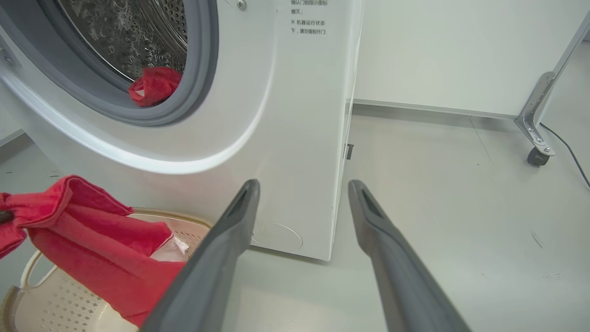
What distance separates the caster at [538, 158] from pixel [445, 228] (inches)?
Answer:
16.3
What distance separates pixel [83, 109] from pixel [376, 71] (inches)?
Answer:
29.2
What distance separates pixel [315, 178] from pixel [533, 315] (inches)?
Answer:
18.1
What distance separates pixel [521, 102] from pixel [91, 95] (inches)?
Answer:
42.1
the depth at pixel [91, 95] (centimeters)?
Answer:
30.8
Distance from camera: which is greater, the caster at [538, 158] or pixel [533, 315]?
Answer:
caster at [538, 158]
